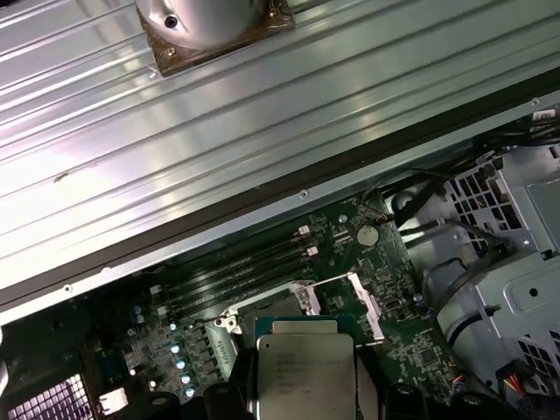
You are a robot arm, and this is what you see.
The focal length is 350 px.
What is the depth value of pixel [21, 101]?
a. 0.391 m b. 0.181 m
a

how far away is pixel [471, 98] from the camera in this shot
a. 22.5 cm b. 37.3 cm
b

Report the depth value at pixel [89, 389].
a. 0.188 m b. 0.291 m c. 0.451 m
b

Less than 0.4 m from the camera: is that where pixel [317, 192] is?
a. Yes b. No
a

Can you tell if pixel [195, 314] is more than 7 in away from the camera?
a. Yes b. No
a

